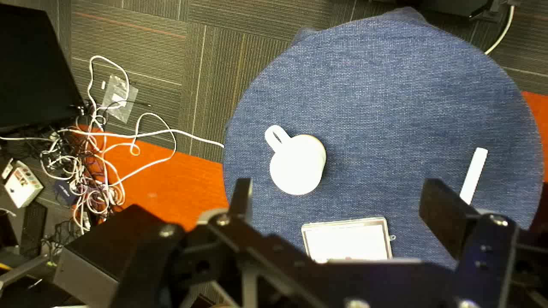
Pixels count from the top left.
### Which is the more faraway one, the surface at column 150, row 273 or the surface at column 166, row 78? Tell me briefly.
Looks like the surface at column 166, row 78.

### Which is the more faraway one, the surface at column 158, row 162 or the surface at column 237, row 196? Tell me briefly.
Looks like the surface at column 158, row 162.

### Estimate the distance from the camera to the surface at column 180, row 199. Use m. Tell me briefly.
Roughly 1.6 m.

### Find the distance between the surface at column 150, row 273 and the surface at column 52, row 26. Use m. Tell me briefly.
Roughly 2.0 m.

